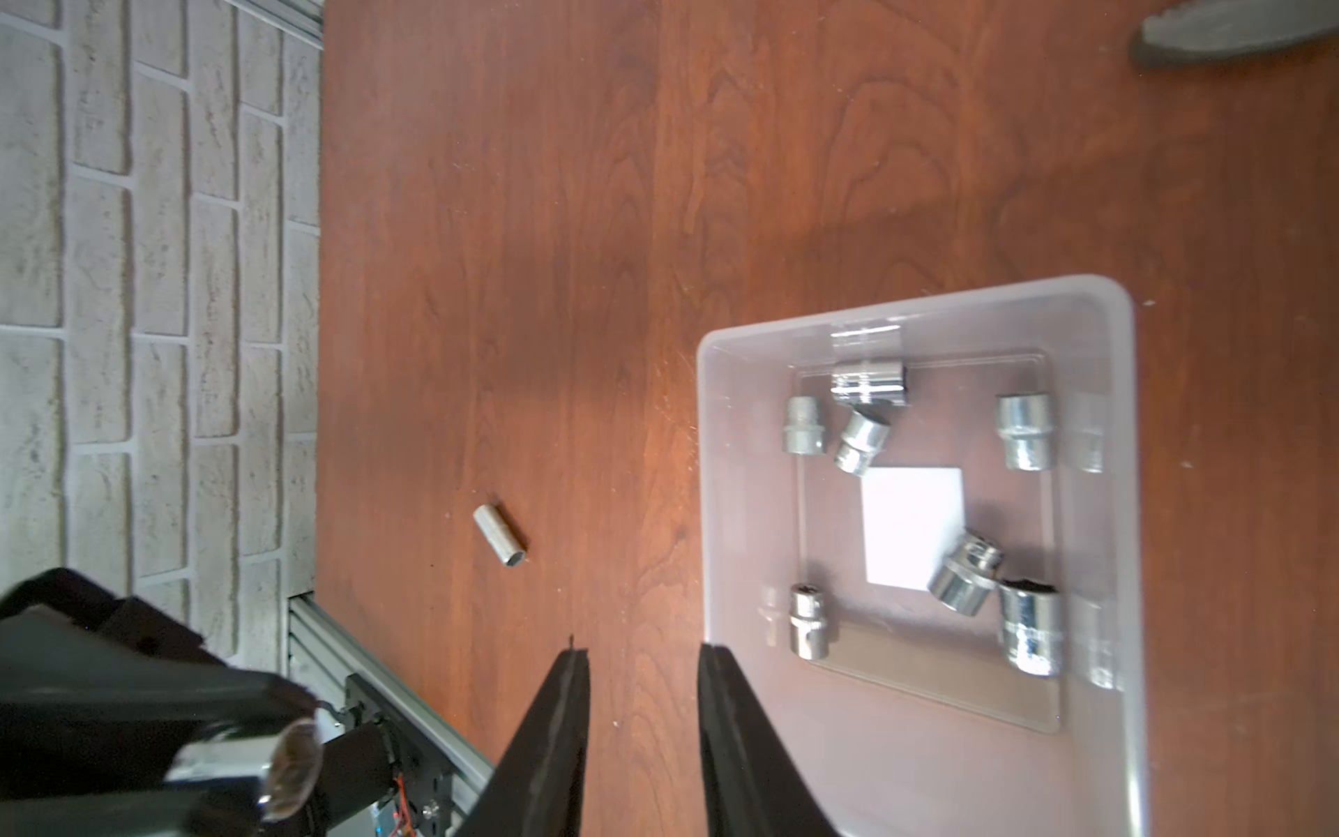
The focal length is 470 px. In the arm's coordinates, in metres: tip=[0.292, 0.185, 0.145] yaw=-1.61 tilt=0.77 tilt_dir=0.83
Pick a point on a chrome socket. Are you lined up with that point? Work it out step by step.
Chrome socket: pixel (806, 597)
Where the gripper would land, going straight down: (836, 538)
Gap right in the picture ≈ -0.008 m
Gap up in the picture ≈ -0.022 m
Picture right, in the arm's axes = (cos(yaw), sin(yaw)) = (cos(-1.61), sin(-1.61)) = (-0.039, -0.999)
Picture up, in the arm's axes = (-sin(yaw), cos(yaw)) = (0.999, -0.039)
Move = gap right · picture right + gap up · picture up = -0.008 · (-0.039, -0.999) + (-0.022) · (0.999, -0.039) = (-0.022, 0.009) m
New position = tip + move = (0.292, 0.185) + (-0.022, 0.009) = (0.270, 0.194) m
Length of the move = √((-0.022)² + 0.009²) = 0.024 m
Lined up (within 0.02 m)? 0.024 ≥ 0.02, so no
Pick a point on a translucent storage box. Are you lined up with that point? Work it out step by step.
Translucent storage box: pixel (932, 742)
Where the gripper would land, going straight down: (836, 538)
Gap right in the picture ≈ 0.037 m
Gap up in the picture ≈ -0.069 m
Picture right, in the arm's axes = (cos(yaw), sin(yaw)) = (cos(-1.61), sin(-1.61)) = (-0.039, -0.999)
Picture up, in the arm's axes = (-sin(yaw), cos(yaw)) = (0.999, -0.039)
Move = gap right · picture right + gap up · picture up = 0.037 · (-0.039, -0.999) + (-0.069) · (0.999, -0.039) = (-0.070, -0.034) m
New position = tip + move = (0.292, 0.185) + (-0.070, -0.034) = (0.222, 0.151) m
Length of the move = √((-0.070)² + (-0.034)²) = 0.078 m
Lined up (within 0.02 m)? 0.078 ≥ 0.02, so no
